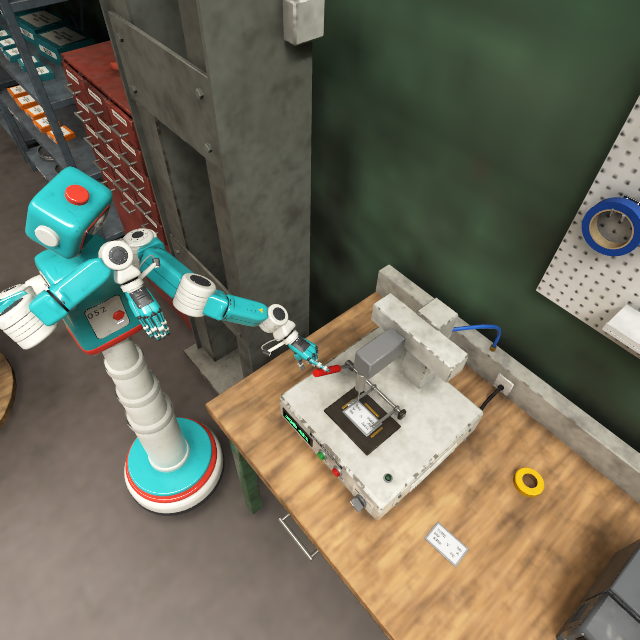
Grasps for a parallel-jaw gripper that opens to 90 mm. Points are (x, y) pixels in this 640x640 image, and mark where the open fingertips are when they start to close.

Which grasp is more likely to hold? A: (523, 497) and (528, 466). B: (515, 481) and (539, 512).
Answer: A

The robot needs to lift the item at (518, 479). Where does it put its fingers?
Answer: [[512, 470], [542, 496]]

